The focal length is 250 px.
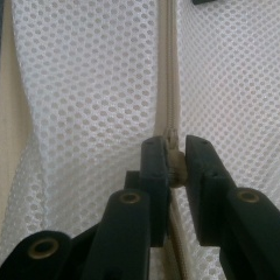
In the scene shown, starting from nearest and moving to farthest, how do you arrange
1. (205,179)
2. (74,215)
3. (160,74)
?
(205,179) → (74,215) → (160,74)

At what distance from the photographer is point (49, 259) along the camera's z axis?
0.178 ft

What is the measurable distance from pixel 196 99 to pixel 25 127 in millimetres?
96

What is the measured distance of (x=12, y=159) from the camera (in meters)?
0.13

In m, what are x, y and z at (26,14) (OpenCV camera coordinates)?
(-0.048, -0.053, 0.108)

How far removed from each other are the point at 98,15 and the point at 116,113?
4.5cm

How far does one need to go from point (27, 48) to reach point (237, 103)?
0.375 feet

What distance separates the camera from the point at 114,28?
0.11 meters

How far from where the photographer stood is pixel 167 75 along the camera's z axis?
0.393ft

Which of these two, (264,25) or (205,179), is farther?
(264,25)

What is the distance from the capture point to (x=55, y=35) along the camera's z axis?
10.8cm

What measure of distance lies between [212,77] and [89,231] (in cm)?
11.8

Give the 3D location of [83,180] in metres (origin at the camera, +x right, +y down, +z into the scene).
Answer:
(-0.021, 0.015, 0.097)

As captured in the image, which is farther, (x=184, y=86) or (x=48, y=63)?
(x=184, y=86)

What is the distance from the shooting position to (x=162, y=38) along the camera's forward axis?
11.8cm

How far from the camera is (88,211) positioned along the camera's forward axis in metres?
0.09

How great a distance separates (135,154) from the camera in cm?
10.4

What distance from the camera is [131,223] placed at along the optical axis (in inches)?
2.38

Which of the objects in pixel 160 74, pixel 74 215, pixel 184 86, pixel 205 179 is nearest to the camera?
pixel 205 179

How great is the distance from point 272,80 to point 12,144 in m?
0.15

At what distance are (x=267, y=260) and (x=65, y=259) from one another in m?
0.04

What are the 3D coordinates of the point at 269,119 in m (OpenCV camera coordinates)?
(0.077, -0.012, 0.148)

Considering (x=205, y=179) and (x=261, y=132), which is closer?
(x=205, y=179)
